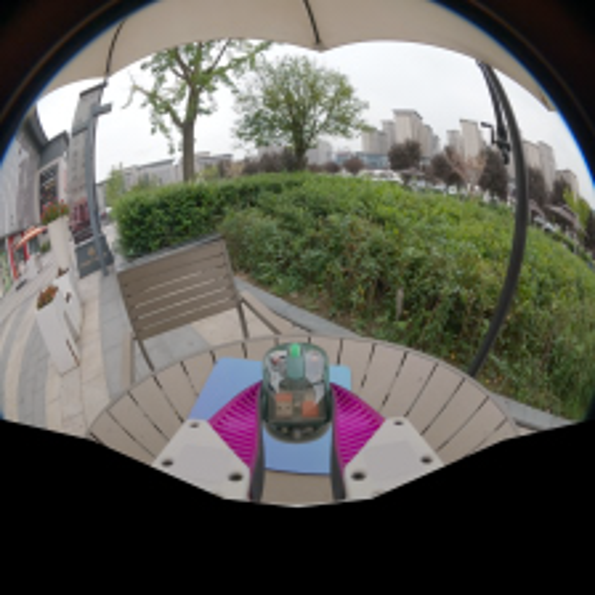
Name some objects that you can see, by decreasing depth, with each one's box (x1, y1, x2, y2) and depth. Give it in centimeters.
brown slatted chair: [117, 234, 300, 388], 84.3 cm
blue mat: [189, 359, 351, 475], 40.1 cm

